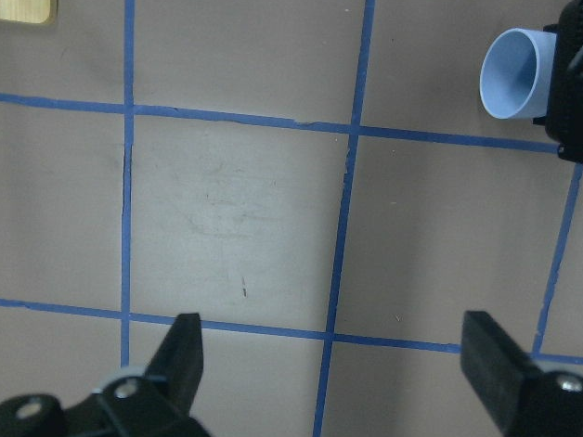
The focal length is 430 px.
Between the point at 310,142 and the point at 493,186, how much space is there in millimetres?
201

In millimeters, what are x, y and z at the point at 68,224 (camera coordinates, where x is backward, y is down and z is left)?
(-479, 6, 247)

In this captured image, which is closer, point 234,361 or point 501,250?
point 501,250

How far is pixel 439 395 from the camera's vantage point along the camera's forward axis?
1.617 feet

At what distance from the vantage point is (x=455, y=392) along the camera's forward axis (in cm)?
49.2

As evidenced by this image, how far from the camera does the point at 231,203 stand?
0.470 metres

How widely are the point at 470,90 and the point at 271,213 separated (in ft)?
0.803

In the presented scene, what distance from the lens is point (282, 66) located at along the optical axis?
44.6cm

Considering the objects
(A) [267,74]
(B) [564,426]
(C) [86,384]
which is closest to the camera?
(B) [564,426]

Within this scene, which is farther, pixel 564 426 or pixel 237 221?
pixel 237 221

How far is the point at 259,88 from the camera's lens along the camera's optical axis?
1.477 feet

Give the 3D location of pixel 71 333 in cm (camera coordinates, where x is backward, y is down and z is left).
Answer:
(-49.8, 13.3, 25.4)

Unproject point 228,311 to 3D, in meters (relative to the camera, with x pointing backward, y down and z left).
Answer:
(-0.488, 0.105, 0.071)

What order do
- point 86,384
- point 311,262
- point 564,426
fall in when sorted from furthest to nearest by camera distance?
point 86,384
point 311,262
point 564,426

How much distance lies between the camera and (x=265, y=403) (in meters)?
0.504

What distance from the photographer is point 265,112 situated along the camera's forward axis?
454mm

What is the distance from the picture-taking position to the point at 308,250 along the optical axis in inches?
18.69

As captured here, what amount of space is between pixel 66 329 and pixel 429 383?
42.2 centimetres

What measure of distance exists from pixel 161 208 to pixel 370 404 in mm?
328

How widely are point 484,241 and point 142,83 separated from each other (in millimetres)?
402

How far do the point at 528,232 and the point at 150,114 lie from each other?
0.425 m

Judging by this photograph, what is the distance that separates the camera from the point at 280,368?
496mm
